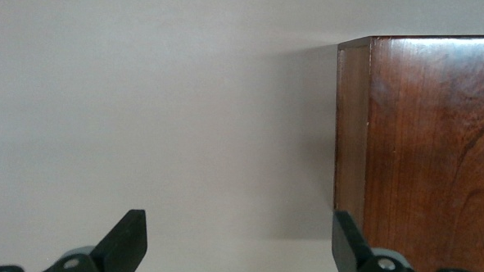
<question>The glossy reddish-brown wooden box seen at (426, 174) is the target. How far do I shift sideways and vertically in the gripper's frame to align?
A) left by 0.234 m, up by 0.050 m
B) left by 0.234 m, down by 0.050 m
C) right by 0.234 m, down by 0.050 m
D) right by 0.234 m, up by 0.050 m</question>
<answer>C</answer>
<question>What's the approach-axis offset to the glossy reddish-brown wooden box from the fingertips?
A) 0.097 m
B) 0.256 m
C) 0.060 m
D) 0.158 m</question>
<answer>B</answer>
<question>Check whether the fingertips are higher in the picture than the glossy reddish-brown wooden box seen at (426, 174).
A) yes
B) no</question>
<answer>B</answer>
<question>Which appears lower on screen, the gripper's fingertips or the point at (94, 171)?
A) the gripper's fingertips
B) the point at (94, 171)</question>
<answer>A</answer>
